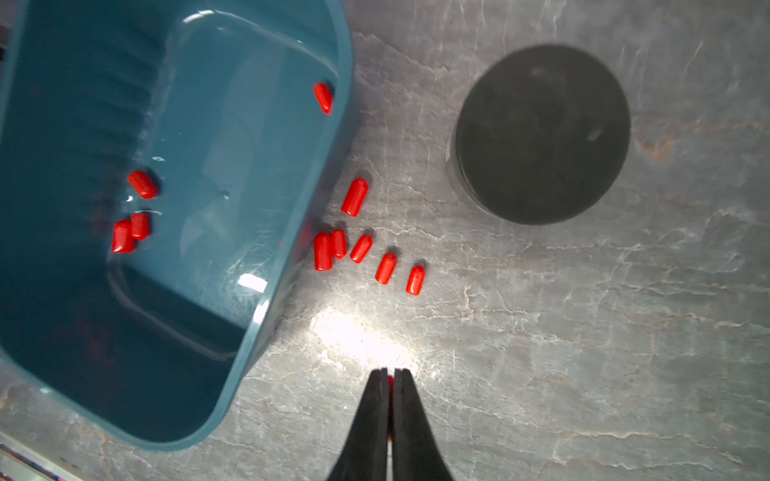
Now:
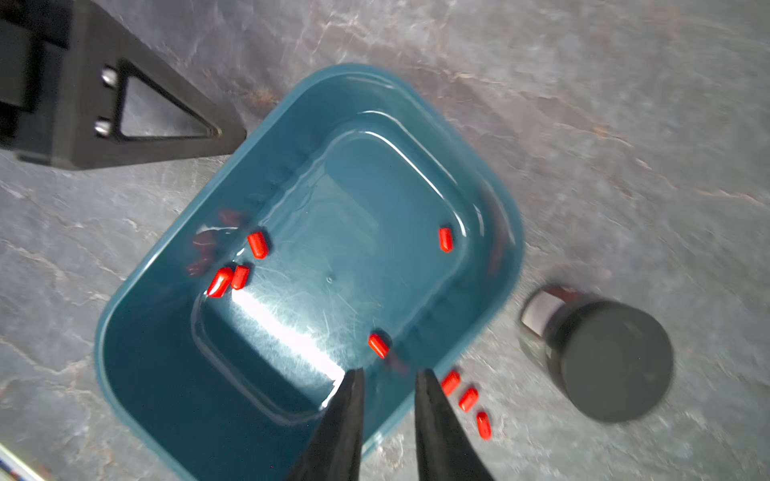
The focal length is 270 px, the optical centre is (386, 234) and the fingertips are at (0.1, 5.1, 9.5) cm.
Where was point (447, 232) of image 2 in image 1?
[323, 88]
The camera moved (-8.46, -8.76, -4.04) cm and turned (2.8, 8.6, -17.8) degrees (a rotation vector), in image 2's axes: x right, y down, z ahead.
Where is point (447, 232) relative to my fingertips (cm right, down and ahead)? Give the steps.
In image 1: (323, 88)
Lens distortion: small
Corrected for the turn = (323, 88) rotated by (-2.8, -8.6, 17.8) degrees = (329, 81)
Parallax in y = 81 - 232 = -151 px
Pixels from centre = 81 - 234 = -153 px
Depth = (focal length * move down - pixels from centre * move ahead) / parallax = (270 * (-8.76) - (-153) * (-4.04)) / (-151) = (-2365.2 - 618.12) / (-151) = -2983.32 / (-151) = 19.8 cm
Right of the camera = (x - centre x) * depth / focal length = (447 - 386) * 19.8 / 270 = 4.5 cm
Down from the camera = (y - centre y) * depth / focal length = (232 - 234) * 19.8 / 270 = -0.1 cm
Offset = (right, down, depth) - fingertips = (4.5, -0.1, 19.8) - (0.1, 5.1, 9.5) = (4.4, -5.2, 10.3) cm
Between the fingers? no
